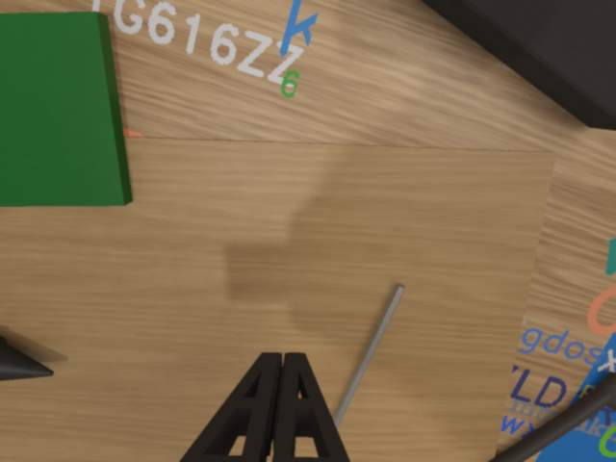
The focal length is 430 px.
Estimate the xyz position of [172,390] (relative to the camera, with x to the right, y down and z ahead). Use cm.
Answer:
(-5.4, 6.3, 17.0)

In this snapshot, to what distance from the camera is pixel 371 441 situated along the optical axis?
17.5 centimetres

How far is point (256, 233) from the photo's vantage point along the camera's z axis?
150mm

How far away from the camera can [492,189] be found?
14.3 centimetres

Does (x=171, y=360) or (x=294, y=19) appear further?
(x=171, y=360)

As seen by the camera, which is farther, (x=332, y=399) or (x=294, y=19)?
(x=332, y=399)

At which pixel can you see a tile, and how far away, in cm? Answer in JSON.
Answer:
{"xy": [60, 113], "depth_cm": 13.3}

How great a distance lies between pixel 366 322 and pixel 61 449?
0.459 feet

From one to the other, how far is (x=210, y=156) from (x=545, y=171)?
110 mm

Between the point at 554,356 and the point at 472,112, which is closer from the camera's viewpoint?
the point at 472,112

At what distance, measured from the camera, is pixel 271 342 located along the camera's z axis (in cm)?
16.2

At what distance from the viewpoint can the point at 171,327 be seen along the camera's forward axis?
0.162m

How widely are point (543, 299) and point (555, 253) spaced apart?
1.8cm

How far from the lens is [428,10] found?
0.423ft

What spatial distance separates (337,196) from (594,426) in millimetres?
141

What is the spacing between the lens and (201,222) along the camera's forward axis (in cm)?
14.9

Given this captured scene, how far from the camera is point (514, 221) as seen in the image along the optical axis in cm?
14.6

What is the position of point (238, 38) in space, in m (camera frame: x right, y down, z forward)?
(-0.022, -0.060, 0.133)
